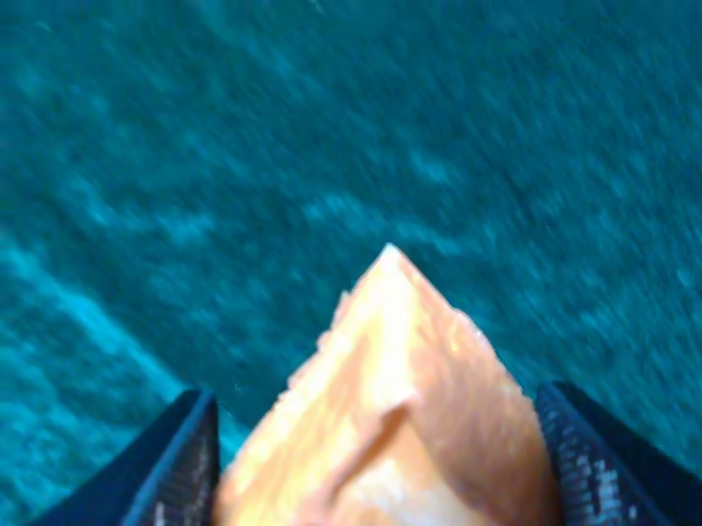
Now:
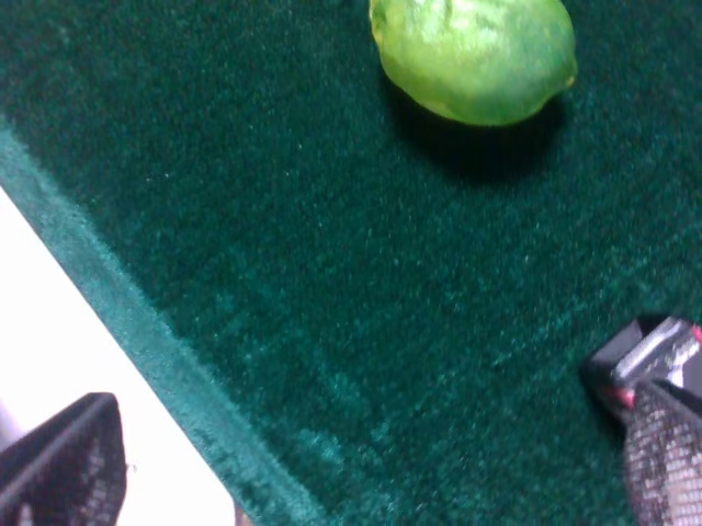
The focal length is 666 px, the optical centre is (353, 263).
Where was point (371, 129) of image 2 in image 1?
out of view
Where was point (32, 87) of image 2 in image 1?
out of view
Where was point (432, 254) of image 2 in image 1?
out of view
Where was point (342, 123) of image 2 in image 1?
out of view
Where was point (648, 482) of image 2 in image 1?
on the gripper
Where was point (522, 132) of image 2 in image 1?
out of view
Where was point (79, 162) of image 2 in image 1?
out of view
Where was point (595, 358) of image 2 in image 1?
out of view
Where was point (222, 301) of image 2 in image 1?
out of view
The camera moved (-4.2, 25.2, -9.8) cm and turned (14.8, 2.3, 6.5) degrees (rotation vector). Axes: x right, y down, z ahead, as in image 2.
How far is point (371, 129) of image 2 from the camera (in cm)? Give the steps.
Match in image 1: out of view, so can't triangulate
Depth by eye ≈ 31.2 cm
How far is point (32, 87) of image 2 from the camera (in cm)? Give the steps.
Match in image 1: out of view, so can't triangulate
Depth by eye ≈ 31.4 cm
